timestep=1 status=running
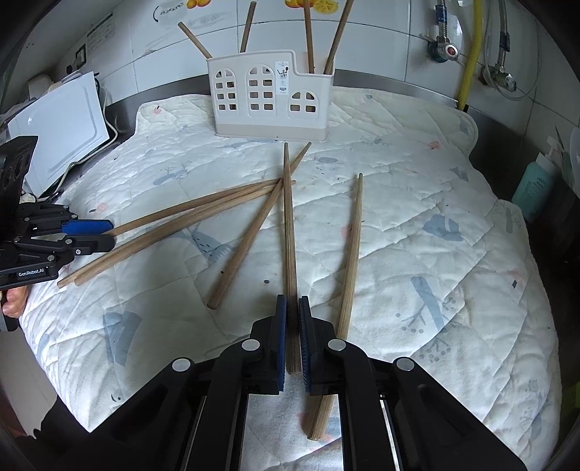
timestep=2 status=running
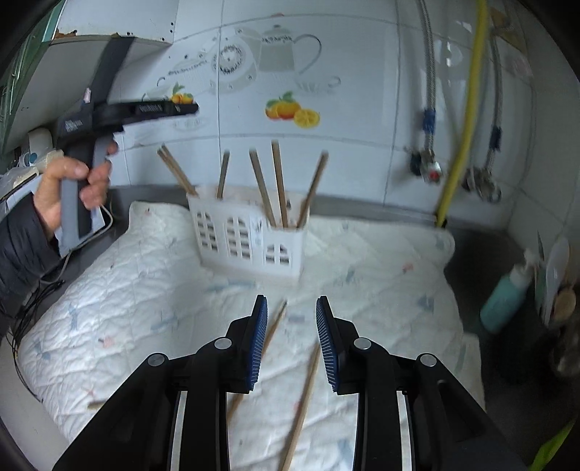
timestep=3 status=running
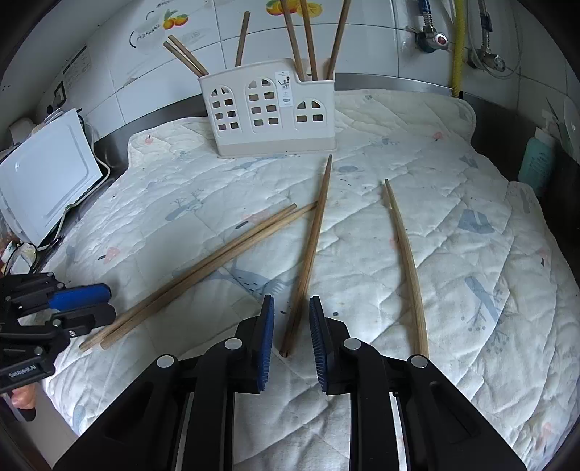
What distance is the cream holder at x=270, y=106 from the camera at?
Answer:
259 millimetres
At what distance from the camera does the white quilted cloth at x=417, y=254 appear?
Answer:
148 millimetres
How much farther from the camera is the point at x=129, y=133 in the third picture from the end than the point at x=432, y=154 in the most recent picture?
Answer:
216 millimetres
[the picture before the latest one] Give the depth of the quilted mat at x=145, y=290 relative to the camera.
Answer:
333 millimetres
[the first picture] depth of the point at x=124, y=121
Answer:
461 millimetres
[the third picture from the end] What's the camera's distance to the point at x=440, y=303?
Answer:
124 millimetres
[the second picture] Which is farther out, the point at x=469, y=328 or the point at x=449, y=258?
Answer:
the point at x=449, y=258
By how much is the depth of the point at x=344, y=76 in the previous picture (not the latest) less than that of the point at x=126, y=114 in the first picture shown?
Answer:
158 millimetres
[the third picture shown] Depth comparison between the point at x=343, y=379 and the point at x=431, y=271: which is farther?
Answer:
the point at x=431, y=271
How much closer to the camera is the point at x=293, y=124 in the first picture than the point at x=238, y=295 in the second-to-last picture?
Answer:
52 millimetres
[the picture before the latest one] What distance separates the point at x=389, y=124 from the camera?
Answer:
313 millimetres
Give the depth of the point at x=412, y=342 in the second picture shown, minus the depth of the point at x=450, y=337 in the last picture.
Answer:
161 millimetres
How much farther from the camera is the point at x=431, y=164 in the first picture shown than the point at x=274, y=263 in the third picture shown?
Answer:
113 millimetres
